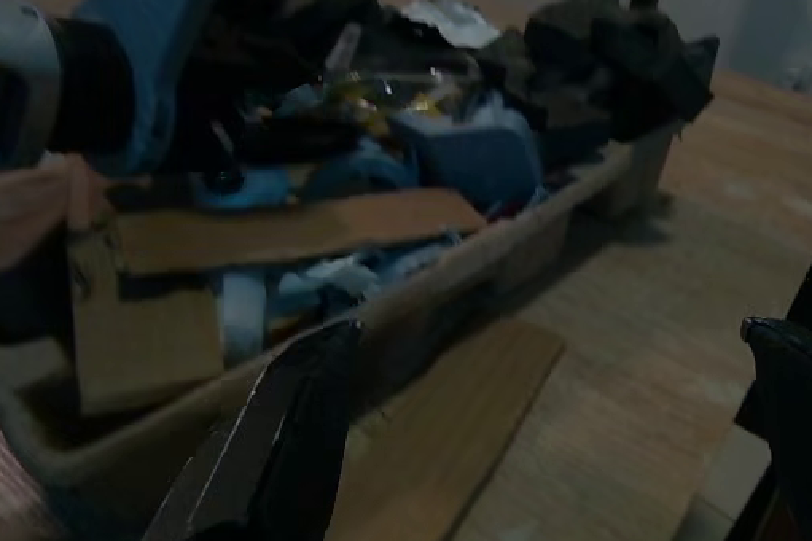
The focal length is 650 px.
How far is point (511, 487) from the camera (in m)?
0.208
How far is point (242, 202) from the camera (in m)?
0.227
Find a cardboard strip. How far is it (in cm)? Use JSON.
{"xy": [163, 241], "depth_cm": 20.3}
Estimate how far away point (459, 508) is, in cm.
20.1
